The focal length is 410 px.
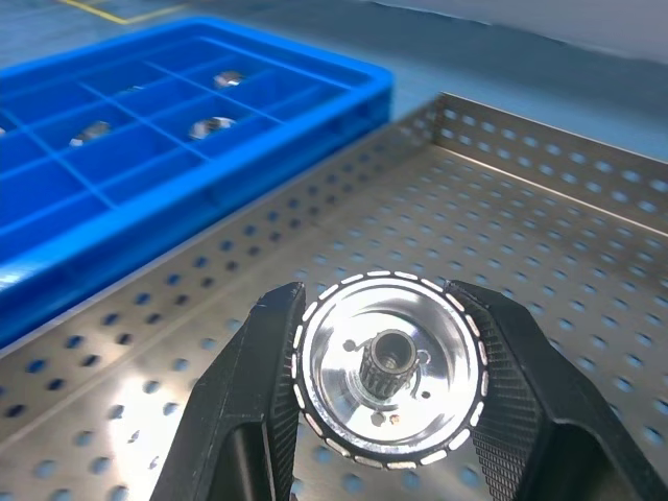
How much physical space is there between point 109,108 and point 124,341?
0.208 meters

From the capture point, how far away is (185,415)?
62 mm

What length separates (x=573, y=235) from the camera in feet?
0.841

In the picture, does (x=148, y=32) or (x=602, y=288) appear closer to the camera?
(x=602, y=288)

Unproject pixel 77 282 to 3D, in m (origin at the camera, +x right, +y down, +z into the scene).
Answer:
(-0.110, 0.014, 0.181)

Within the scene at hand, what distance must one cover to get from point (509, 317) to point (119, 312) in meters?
0.169

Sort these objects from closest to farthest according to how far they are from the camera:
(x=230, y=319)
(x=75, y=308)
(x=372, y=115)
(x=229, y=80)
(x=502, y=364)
1. (x=502, y=364)
2. (x=75, y=308)
3. (x=230, y=319)
4. (x=372, y=115)
5. (x=229, y=80)

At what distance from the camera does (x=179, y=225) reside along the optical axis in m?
0.207

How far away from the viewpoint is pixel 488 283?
0.765 ft

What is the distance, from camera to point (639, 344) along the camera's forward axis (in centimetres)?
20.3

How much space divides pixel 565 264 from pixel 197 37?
371mm

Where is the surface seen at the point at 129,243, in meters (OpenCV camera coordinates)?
(-0.092, -0.003, 0.192)

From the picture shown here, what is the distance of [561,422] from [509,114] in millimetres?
267

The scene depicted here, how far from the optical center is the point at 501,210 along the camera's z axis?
0.274 metres

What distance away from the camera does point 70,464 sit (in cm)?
16.5

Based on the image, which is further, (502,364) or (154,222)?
(154,222)

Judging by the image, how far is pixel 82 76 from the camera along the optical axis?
0.345 metres
